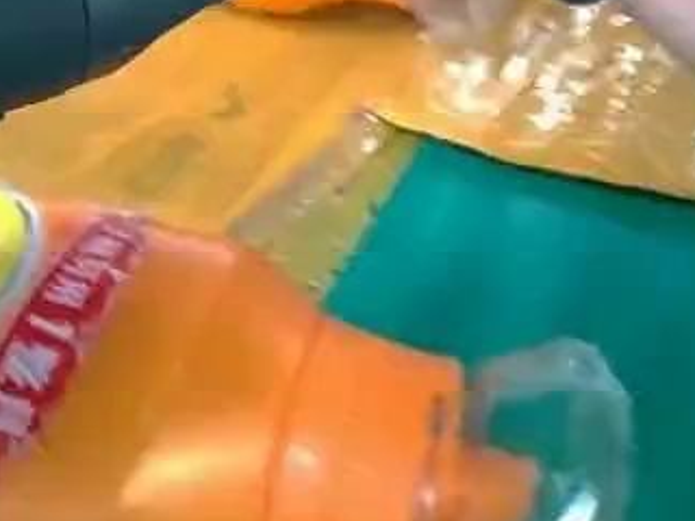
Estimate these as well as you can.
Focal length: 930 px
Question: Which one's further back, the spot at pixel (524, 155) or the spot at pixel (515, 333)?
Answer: The spot at pixel (524, 155).

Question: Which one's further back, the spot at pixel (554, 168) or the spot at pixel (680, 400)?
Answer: The spot at pixel (554, 168).

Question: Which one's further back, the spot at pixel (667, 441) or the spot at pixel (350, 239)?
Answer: The spot at pixel (350, 239).

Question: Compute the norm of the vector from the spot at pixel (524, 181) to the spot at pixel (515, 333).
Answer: 5.7 centimetres.

